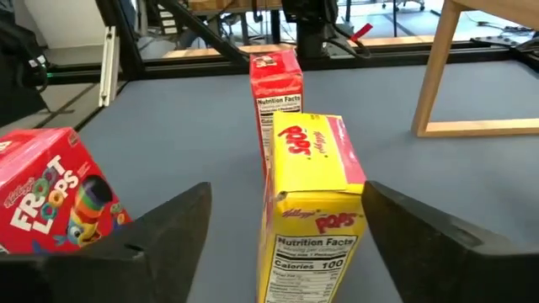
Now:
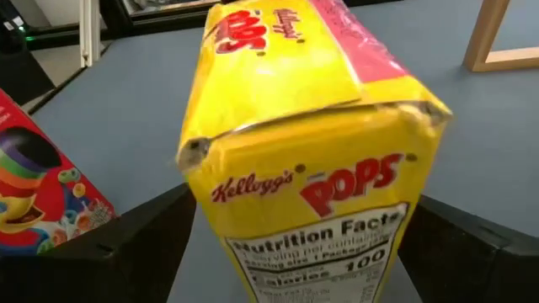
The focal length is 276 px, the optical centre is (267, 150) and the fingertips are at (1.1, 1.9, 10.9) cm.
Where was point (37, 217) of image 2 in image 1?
[97, 238]
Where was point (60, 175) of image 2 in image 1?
[111, 208]
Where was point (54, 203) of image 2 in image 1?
[106, 227]
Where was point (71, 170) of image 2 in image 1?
[117, 204]
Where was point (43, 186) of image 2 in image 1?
[102, 215]
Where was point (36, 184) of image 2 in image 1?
[99, 214]
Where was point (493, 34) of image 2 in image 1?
[429, 111]
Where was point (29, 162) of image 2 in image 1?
[96, 199]
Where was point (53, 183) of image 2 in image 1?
[107, 213]
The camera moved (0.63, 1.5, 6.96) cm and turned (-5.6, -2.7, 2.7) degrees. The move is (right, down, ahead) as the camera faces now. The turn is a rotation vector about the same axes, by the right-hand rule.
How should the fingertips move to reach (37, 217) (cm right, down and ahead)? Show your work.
Match in image 1: (97, 238)
Lens distortion: small
Without the rotation = (97, 238) rotated by (5.6, 2.7, -2.7) degrees = (122, 214)
Disparity in x = 122 - 37 = 85 px
Pixels from centre = 122 - 267 = -145 px
Depth = (focal length * move right - pixels from centre * move ahead) / disparity = (276 * 0.63 - (-145) * 6.96) / 85 = (173.88 - (-1009.2)) / 85 = 1183.08 / 85 = 13.9 cm
Right of the camera: about -11.8 cm
Down from the camera: about 3.5 cm
From the fingertips = (right, down, depth) - fingertips = (-11.8, 3.5, 13.9) - (1.1, 1.9, 10.9) = (-12.9, 1.6, 3.0) cm
Would closing now pinch that exact spot? no
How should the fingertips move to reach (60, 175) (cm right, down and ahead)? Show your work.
Match in image 1: (111, 208)
Lens distortion: small
Without the rotation = (111, 208) rotated by (5.6, 2.7, -2.7) degrees = (132, 186)
Disparity in x = 132 - 60 = 72 px
Pixels from centre = 132 - 267 = -135 px
Depth = (focal length * move right - pixels from centre * move ahead) / disparity = (276 * 0.63 - (-135) * 6.96) / 72 = (173.88 - (-939.6)) / 72 = 1113.48 / 72 = 15.5 cm
Right of the camera: about -11.8 cm
Down from the camera: about 1.4 cm
From the fingertips = (right, down, depth) - fingertips = (-11.8, 1.4, 15.5) - (1.1, 1.9, 10.9) = (-12.9, -0.5, 4.6) cm
Would closing now pinch that exact spot? no
